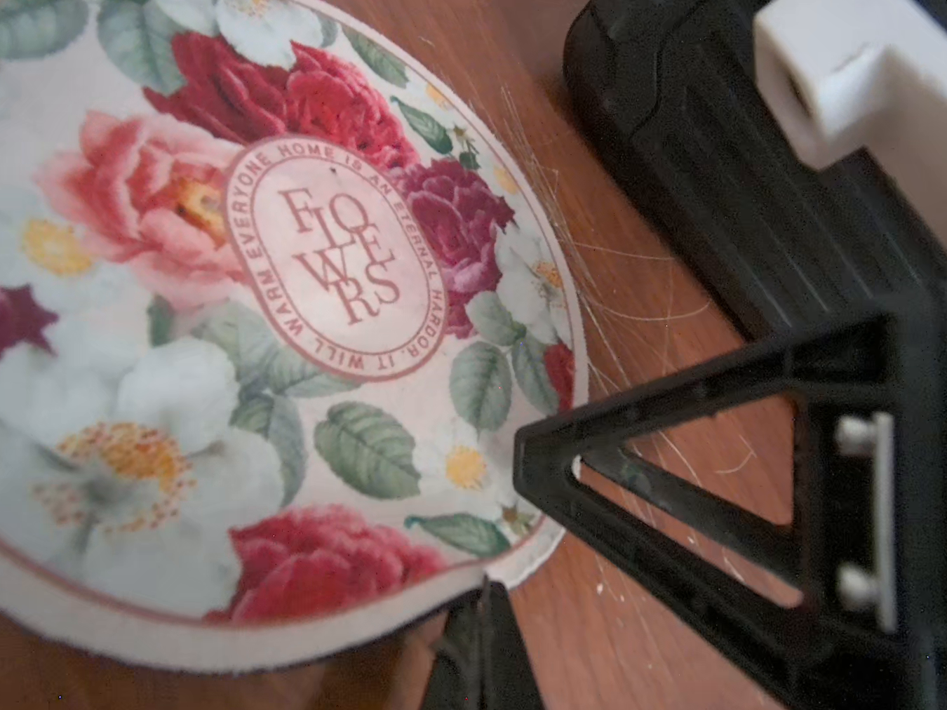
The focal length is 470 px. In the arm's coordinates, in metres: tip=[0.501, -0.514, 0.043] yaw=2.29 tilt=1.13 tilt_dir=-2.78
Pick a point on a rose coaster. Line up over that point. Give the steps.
Rose coaster: at (200, 331)
Going straight down, the gripper lands at: (443, 596)
Gap right in the picture ≈ -0.061 m
Gap up in the picture ≈ 0.043 m
Picture right, in the arm's axes = (cos(yaw), sin(yaw)) = (cos(2.29), sin(2.29)) = (-0.659, 0.752)
Picture up, in the arm's axes = (-sin(yaw), cos(yaw)) = (-0.752, -0.659)
Move = gap right × picture right + gap up × picture up = -0.061 × (-0.659, 0.752) + 0.043 × (-0.752, -0.659) = (0.008, -0.074) m
Target = tip + move = (0.501, -0.514) + (0.008, -0.074) = (0.509, -0.588) m
Distance to move = √(0.008² + (-0.074)²) = 0.074 m
Lined up before the move (within 0.02 m)? 0.074 ≥ 0.02, so no
